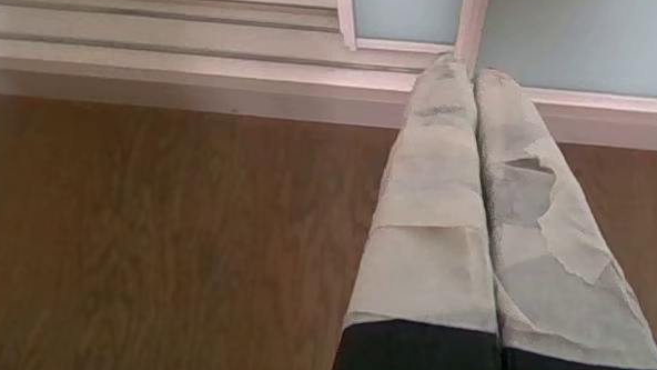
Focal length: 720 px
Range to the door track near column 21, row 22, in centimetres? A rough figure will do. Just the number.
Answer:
79
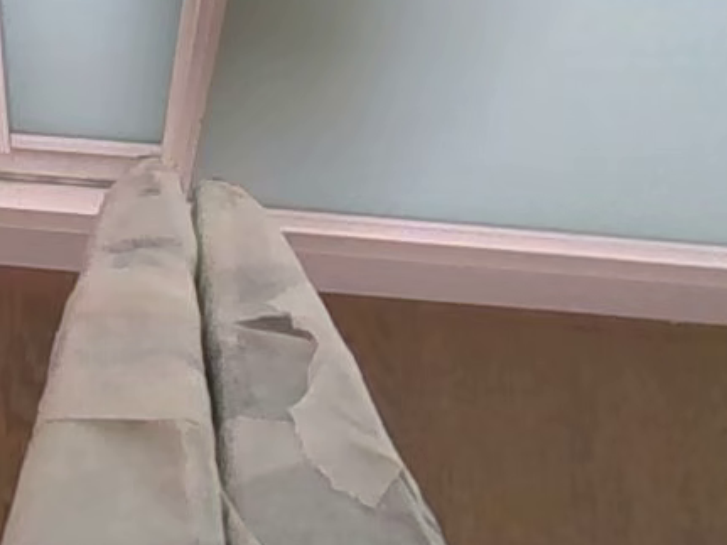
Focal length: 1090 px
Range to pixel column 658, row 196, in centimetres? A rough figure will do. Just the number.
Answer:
74
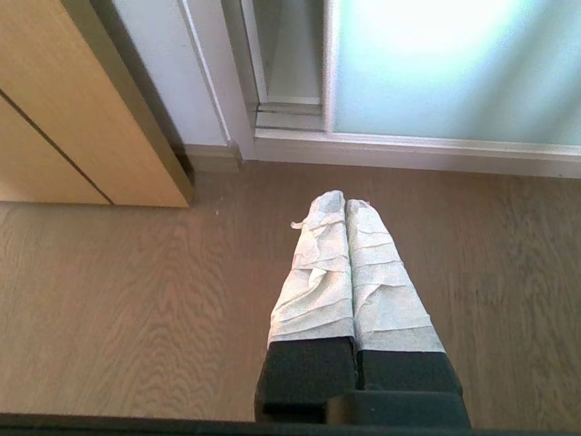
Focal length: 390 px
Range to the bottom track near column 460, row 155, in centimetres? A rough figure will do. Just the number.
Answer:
79
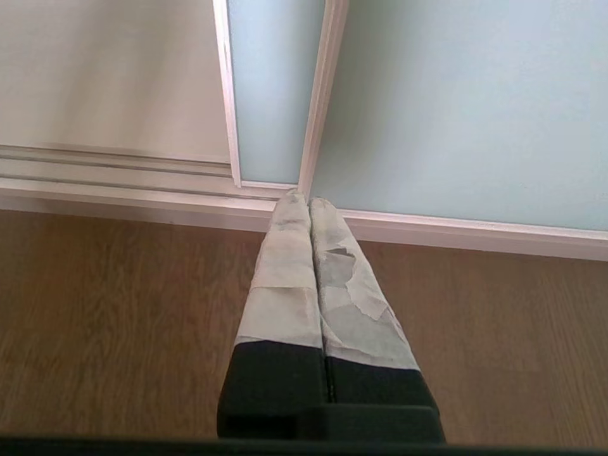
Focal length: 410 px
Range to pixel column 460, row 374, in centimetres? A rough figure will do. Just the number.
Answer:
74
